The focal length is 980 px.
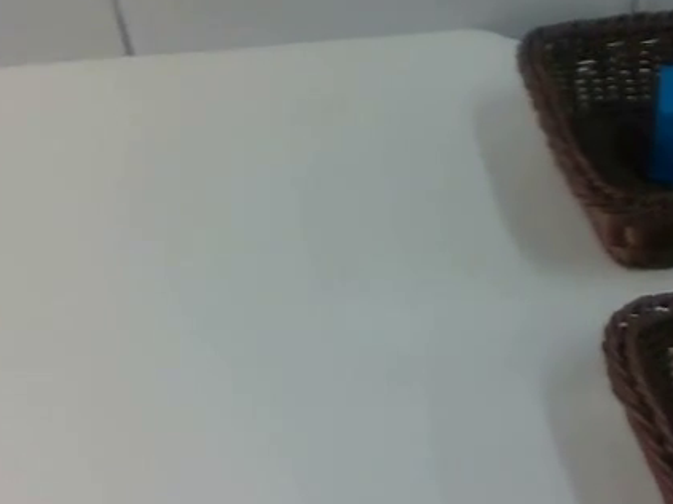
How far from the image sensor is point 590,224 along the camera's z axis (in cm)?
60.8

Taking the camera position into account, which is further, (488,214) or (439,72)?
(439,72)

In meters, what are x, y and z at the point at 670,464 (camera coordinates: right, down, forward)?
(0.140, 0.089, 0.400)

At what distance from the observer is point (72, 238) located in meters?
0.620

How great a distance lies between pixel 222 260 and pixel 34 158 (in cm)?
17.2

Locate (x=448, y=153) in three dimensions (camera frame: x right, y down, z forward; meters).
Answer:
(0.076, -0.067, 0.667)

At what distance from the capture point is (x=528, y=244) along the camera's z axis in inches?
23.44

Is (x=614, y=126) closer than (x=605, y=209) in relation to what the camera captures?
No

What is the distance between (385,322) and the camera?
552 mm

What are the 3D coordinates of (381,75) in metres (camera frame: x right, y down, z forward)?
(0.034, -0.131, 0.743)

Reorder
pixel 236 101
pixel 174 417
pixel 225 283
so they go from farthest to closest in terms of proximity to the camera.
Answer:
pixel 236 101 → pixel 225 283 → pixel 174 417

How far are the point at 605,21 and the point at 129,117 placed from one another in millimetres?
333

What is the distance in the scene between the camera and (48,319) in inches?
22.33

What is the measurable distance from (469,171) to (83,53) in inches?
12.27

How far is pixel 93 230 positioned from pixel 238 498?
0.746ft

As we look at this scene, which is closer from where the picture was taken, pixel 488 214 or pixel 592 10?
pixel 488 214

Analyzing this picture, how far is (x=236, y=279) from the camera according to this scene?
58.5 cm

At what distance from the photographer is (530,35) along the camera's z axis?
641mm

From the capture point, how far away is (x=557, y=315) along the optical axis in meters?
0.551

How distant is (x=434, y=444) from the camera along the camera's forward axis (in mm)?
488

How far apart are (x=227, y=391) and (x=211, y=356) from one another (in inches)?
1.08

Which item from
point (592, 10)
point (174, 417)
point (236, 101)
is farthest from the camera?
point (592, 10)

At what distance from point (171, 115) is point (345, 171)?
0.464ft
